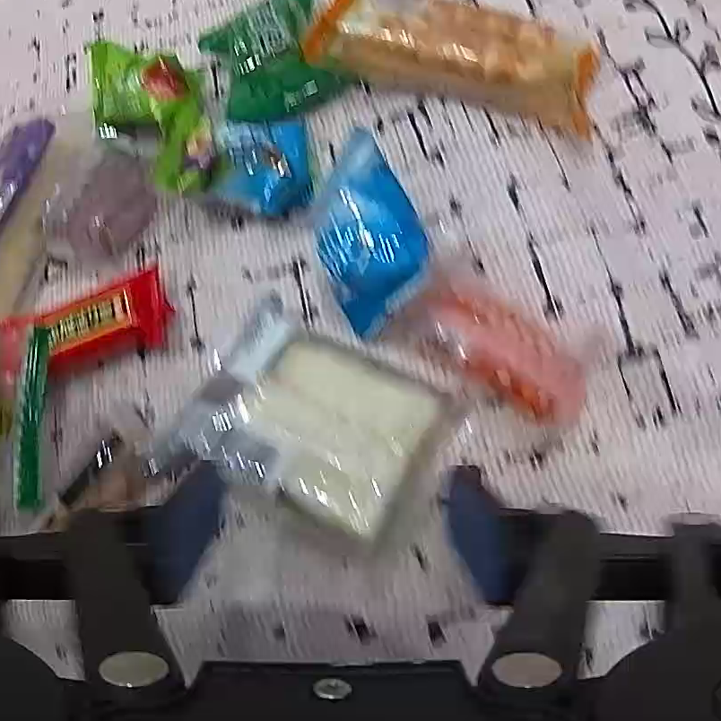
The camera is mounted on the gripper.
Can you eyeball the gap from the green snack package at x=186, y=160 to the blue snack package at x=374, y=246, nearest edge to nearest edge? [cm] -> 4.2
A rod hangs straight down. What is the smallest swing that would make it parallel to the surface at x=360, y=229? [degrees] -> 86
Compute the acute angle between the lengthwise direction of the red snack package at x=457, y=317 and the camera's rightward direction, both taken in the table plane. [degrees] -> 43
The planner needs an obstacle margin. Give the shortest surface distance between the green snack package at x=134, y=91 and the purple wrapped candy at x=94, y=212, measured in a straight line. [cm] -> 1.3
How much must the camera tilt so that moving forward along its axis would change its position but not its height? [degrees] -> 68
